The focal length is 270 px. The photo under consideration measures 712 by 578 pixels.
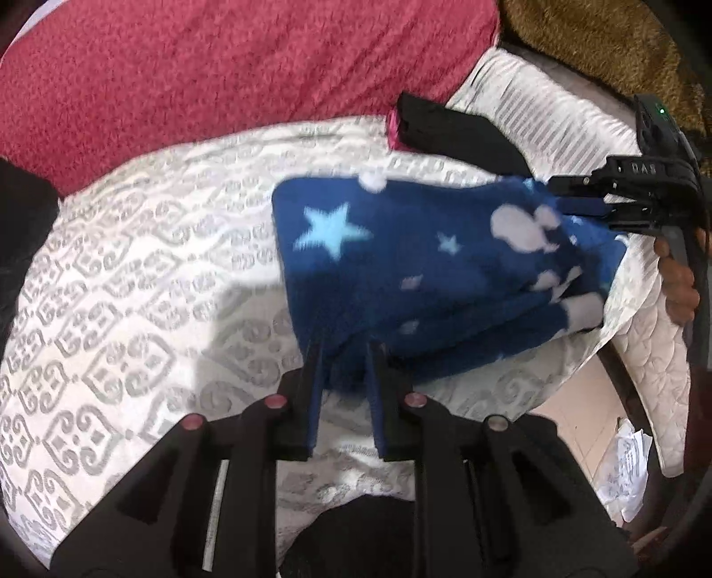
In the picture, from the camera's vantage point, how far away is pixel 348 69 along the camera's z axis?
405 millimetres

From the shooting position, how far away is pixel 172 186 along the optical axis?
34.6cm

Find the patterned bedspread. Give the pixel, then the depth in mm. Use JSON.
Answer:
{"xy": [134, 274], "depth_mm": 239}

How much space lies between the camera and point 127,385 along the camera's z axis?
0.16m

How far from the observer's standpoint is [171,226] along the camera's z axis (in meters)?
0.29

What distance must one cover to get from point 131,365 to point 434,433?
0.23 m

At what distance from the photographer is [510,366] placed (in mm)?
183

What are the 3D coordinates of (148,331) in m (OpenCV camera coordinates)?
(-0.176, 0.041, 0.195)

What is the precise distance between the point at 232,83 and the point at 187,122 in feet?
0.35

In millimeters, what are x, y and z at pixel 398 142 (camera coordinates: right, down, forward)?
(96, -267, 455)

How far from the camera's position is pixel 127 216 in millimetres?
296

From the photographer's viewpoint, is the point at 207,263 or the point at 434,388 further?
the point at 207,263

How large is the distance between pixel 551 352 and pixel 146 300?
0.39 meters

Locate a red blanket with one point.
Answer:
(221, 61)

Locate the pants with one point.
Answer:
(426, 266)

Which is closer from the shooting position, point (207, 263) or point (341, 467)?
point (341, 467)

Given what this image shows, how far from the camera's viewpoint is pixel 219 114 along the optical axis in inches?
14.99

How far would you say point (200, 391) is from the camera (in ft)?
0.53

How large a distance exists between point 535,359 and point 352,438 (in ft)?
0.54

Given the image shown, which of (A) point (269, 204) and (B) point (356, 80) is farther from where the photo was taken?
(B) point (356, 80)
